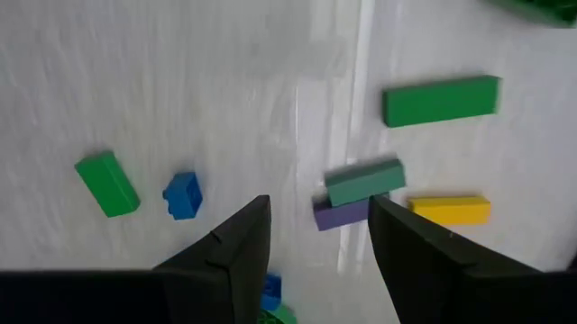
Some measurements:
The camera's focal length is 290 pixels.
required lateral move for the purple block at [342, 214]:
right
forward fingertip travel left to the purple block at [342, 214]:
15.1 cm
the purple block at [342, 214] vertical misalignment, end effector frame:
down 9.2 cm
